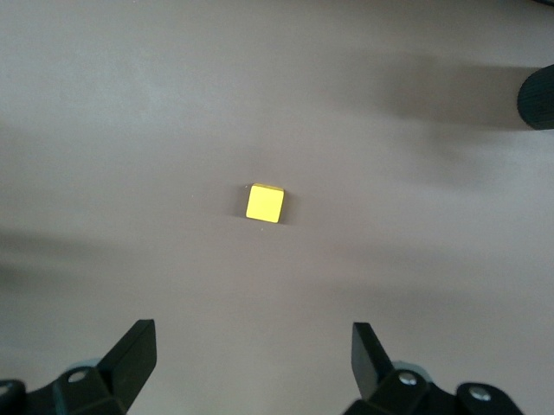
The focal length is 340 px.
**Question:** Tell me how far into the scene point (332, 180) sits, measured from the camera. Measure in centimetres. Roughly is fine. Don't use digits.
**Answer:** Fifty-five centimetres.

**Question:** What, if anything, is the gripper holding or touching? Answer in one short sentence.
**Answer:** The gripper isn't holding or touching anything.

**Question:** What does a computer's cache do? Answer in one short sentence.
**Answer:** It keeps frequently used data close at hand so it can be accessed faster.

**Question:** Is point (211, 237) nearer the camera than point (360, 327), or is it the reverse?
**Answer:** Point (360, 327).

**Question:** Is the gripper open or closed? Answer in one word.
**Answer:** Open

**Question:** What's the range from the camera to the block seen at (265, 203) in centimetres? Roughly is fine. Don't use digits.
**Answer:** Fifty-one centimetres.

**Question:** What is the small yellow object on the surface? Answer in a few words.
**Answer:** A yellow block

